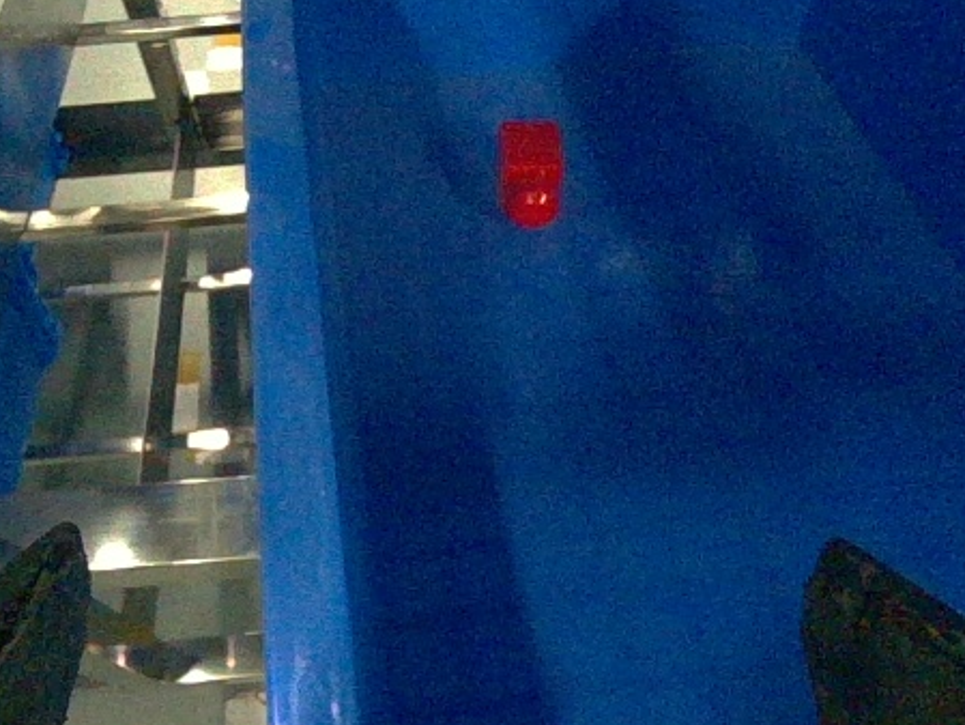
Q: you're the gripper. is the red block at (529, 175) less than 20 inches from your fingertips?
A: yep
